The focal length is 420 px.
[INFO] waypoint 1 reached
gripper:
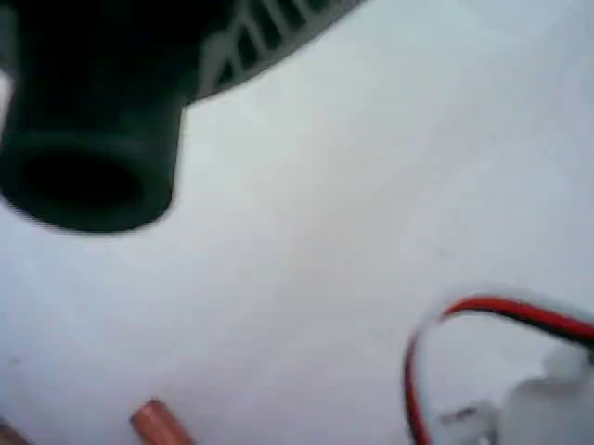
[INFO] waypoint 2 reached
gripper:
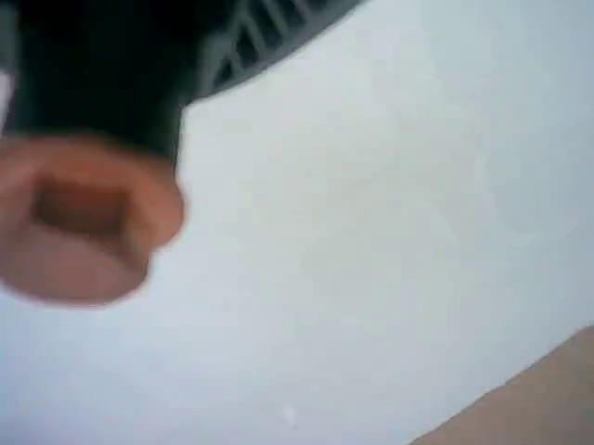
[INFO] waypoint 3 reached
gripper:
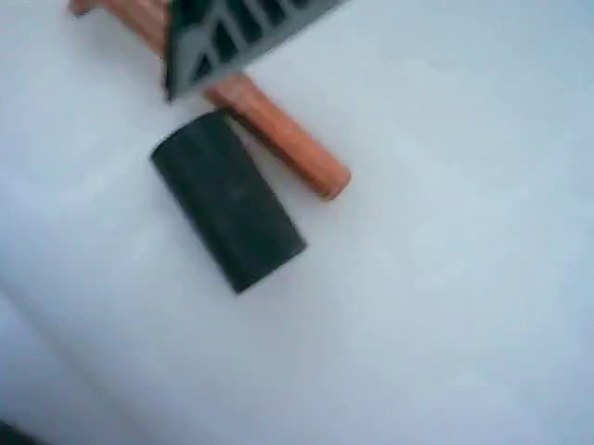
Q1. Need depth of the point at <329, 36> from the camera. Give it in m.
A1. 0.212

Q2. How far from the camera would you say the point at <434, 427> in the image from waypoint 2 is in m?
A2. 0.184

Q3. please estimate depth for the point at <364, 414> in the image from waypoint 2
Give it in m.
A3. 0.194

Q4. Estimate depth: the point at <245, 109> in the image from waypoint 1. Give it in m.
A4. 0.231

